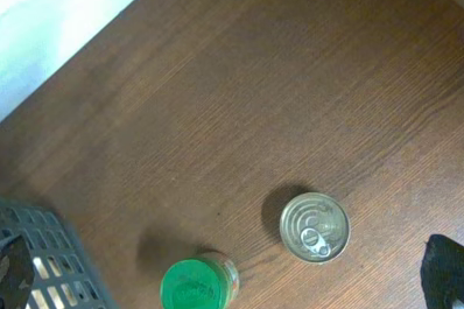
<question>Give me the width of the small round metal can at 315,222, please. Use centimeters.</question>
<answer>7.4</answer>
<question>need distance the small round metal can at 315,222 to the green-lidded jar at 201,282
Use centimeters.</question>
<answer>13.8</answer>
